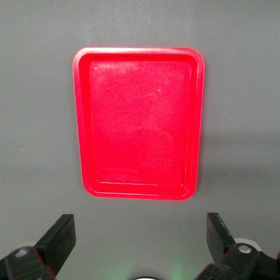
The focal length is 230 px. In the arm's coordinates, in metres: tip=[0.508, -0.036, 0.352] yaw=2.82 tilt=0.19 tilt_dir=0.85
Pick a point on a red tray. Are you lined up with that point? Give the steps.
Red tray: at (138, 122)
Going straight down, the gripper lands at: (162, 129)
Error right in the picture ~ -0.055 m
Error up in the picture ~ 0.016 m
Picture right, in the arm's axes = (cos(yaw), sin(yaw)) = (cos(2.82), sin(2.82)) = (-0.949, 0.316)
Picture up, in the arm's axes = (-sin(yaw), cos(yaw)) = (-0.316, -0.949)
Move = error right * picture right + error up * picture up = -0.055 * (-0.949, 0.316) + 0.016 * (-0.316, -0.949) = (0.047, -0.033) m
Target = tip + move = (0.508, -0.036) + (0.047, -0.033) = (0.555, -0.069) m
Length of the move = sqrt(0.047**2 + (-0.033)**2) = 0.057 m
Lined up (within 0.02 m)? 0.057 >= 0.02, so no
